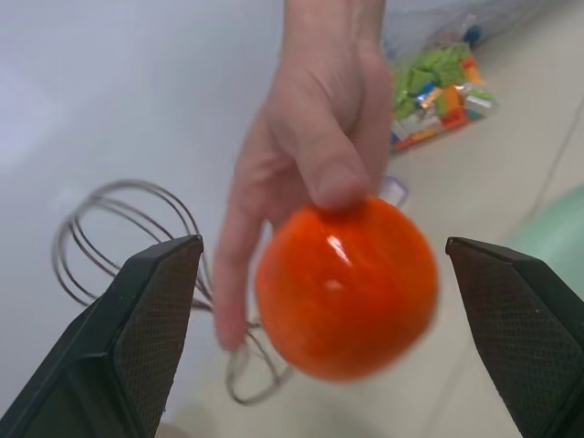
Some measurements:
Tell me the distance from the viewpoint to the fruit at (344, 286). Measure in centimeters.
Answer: Depth: 9.7 cm.
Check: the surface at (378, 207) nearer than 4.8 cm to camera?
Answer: nope
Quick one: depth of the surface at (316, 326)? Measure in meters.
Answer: 0.100 m from the camera.
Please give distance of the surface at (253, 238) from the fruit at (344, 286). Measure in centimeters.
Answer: ~9.0 cm
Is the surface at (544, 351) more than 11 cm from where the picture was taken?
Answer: nope
